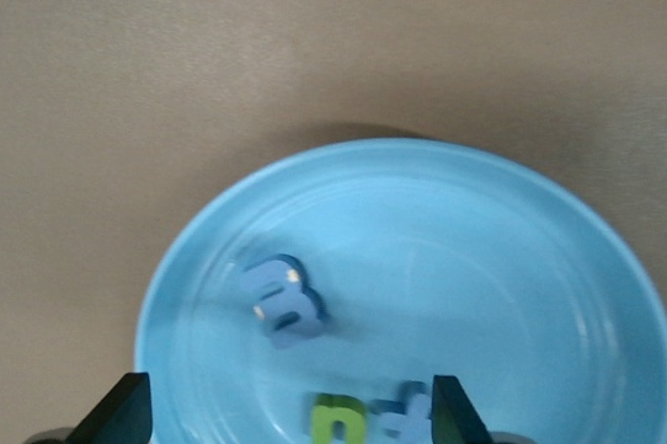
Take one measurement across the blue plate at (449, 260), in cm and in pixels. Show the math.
Real span ≈ 18.8 cm
Opposite edges: (136, 364), (649, 284)
Span in the image = √((649 − 136)² + (364 − 284)²) = 519 px
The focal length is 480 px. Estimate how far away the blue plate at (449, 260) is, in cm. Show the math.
Depth = focal length × real span ÷ span in the image = 480 × 18.8 ÷ 519 = 17.4 cm
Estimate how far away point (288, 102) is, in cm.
18.1
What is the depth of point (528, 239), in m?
0.172
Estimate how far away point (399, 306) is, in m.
0.192
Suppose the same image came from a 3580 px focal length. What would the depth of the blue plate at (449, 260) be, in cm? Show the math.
Depth = focal length × real span ÷ span in the image = 3580 × 18.8 ÷ 519 = 129.7 cm
